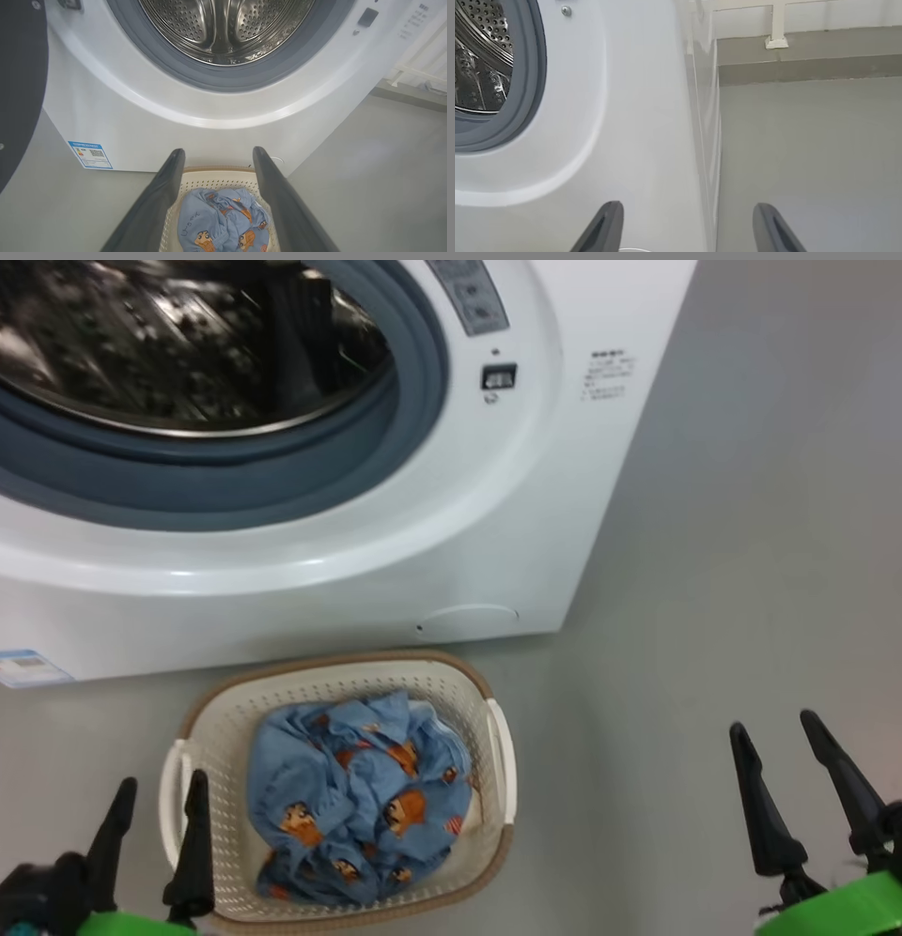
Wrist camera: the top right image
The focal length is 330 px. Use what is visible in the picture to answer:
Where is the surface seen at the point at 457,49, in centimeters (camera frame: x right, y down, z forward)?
(-39.2, -13.6, 59.5)

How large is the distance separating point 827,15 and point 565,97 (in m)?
1.050

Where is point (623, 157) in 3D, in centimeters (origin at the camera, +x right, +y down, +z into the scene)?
(-5.8, 3.4, 34.7)

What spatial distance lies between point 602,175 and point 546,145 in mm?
73

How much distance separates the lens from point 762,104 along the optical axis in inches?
37.19

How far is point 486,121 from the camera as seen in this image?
1.241 ft

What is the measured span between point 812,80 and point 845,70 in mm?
94

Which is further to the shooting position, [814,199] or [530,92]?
[814,199]

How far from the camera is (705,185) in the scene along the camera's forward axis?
40.4 centimetres

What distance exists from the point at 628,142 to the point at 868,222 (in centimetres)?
47.6

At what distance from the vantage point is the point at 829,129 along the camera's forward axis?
0.809m

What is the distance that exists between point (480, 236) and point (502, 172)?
0.460 ft

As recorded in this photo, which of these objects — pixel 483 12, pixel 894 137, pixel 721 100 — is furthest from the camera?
pixel 721 100

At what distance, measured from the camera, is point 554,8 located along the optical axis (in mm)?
286

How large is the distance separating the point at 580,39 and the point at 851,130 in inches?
27.96

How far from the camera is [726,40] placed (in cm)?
116.5

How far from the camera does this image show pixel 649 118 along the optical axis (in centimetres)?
31.6

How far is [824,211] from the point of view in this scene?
60.2cm

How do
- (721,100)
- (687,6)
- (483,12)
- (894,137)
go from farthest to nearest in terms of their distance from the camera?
(721,100)
(894,137)
(483,12)
(687,6)

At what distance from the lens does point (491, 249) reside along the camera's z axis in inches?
19.00

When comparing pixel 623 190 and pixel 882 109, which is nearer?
pixel 623 190

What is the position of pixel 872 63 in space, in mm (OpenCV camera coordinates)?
(559, -178, 968)

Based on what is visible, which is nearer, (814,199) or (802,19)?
(814,199)
